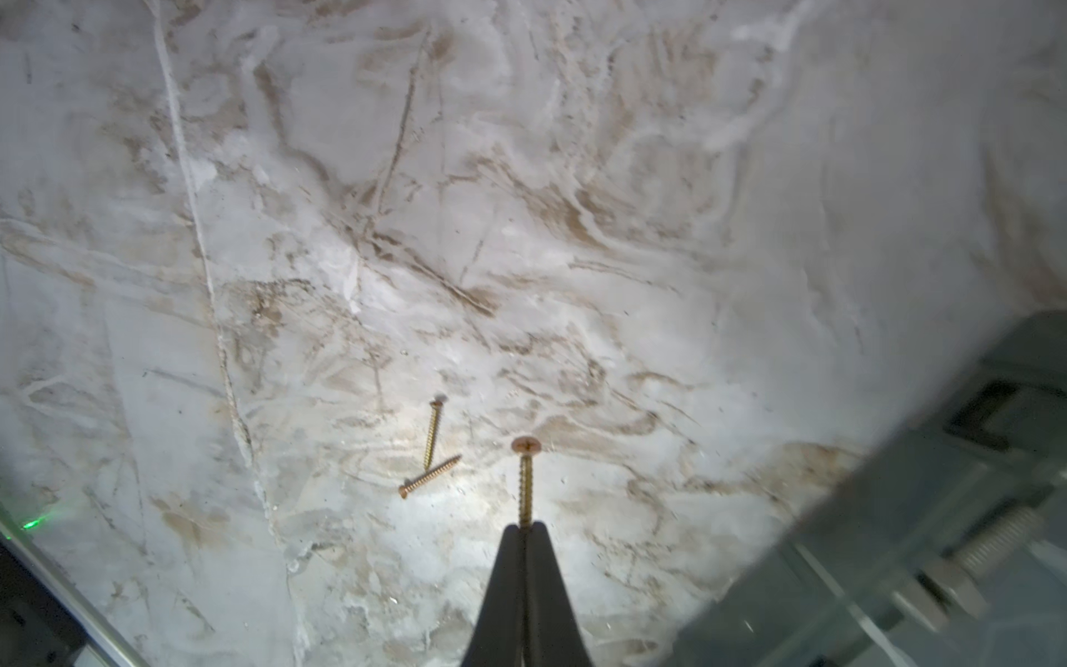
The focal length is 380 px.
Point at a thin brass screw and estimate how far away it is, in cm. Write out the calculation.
Pixel: (435, 406)
Opposite edges: (424, 469), (437, 399)
Size in pixels = √((437 − 424)² + (469 − 399)²) = 71 px
Real size ≈ 3.9 cm
Depth = focal length × real size ÷ size in pixels = 380 × 3.9 ÷ 71 = 20.9 cm
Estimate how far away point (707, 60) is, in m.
0.174
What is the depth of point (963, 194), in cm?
16.3
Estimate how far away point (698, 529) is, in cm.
19.3
